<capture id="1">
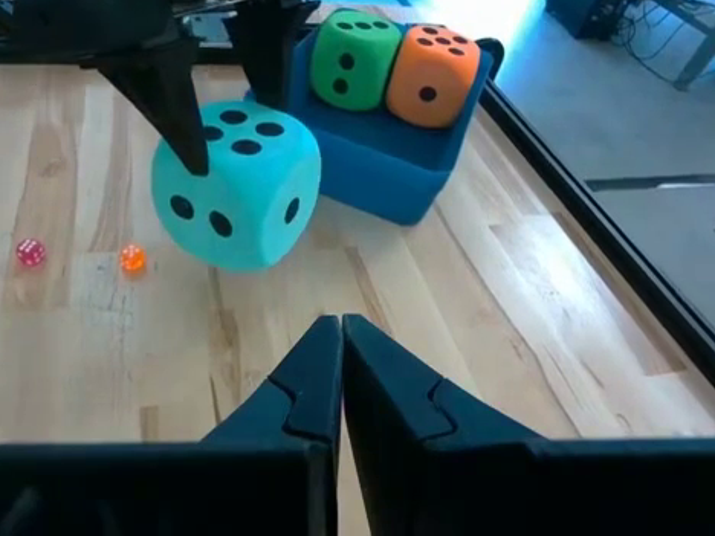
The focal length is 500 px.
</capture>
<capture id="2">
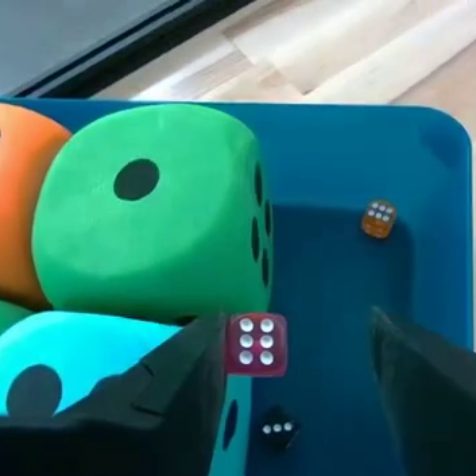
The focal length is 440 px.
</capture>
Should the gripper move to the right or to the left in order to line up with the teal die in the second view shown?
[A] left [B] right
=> A
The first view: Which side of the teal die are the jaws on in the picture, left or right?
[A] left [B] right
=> B
